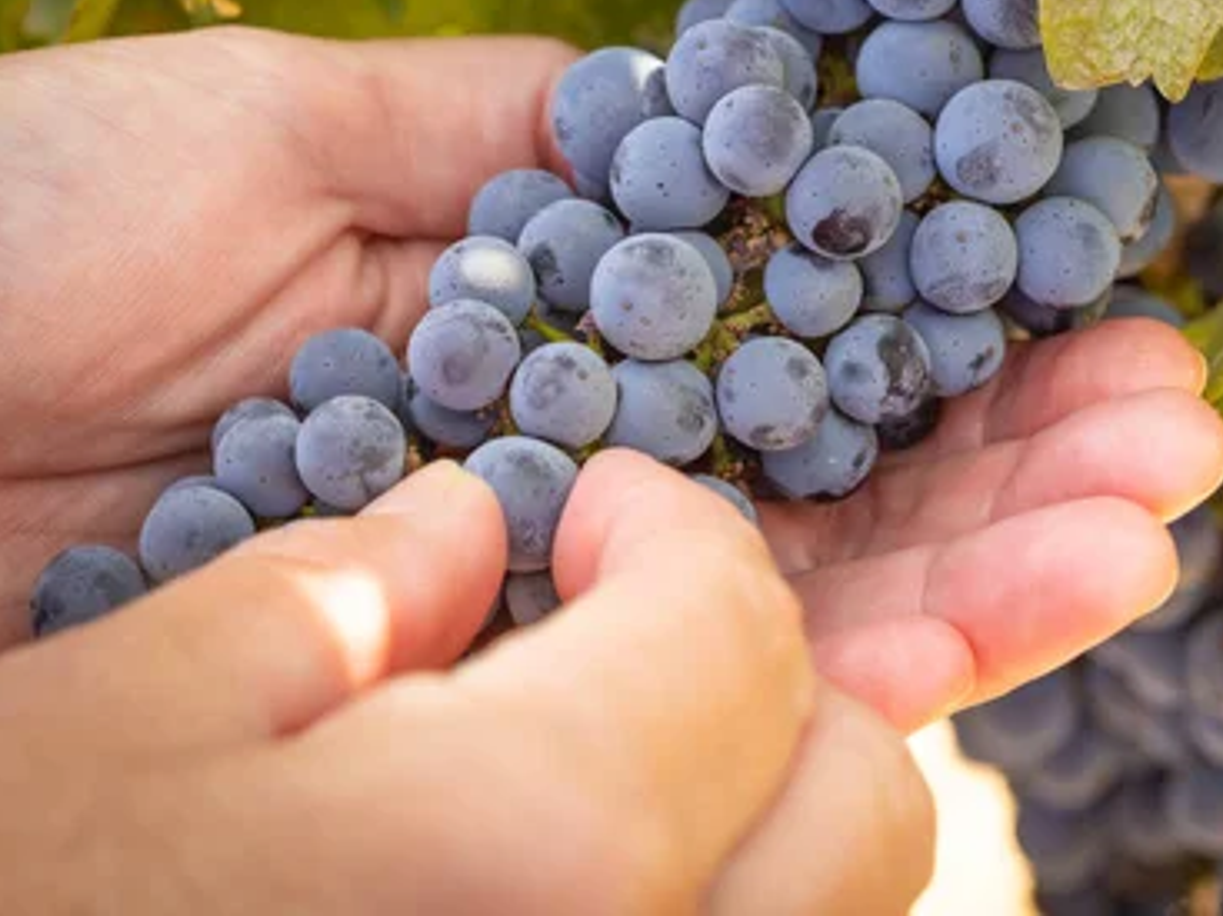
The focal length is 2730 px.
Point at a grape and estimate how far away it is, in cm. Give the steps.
Position in the image: (598, 108)
Endpoints: (578, 178), (624, 48)
Apparent size = √((624 - 578)² + (178 - 48)²) = 138 px
Real size ≈ 1.4 cm
Distance from the camera = focal length · real size / apparent size = 2730 · 1.4 / 138 = 27.7 cm
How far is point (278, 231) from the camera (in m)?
0.300
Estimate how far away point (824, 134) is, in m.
0.278
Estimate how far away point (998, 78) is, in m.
0.282
